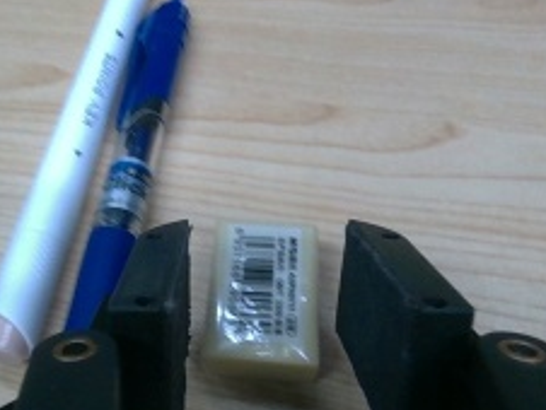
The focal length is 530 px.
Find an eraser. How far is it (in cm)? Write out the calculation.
Pixel: (264, 300)
Endpoints: (258, 378), (274, 222)
Size in the image = sqrt((274 - 258)^2 + (378 - 222)^2) = 157 px
Actual size: about 3.4 cm
Distance from the camera = focal length * actual size / size in the image = 530 * 3.4 / 157 = 11.5 cm
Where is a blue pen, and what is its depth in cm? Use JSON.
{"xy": [134, 160], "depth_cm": 13.0}
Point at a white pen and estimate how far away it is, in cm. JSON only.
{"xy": [73, 145], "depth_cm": 13.3}
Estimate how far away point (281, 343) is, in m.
0.101
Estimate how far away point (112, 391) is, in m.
0.062
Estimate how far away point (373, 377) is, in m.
0.082
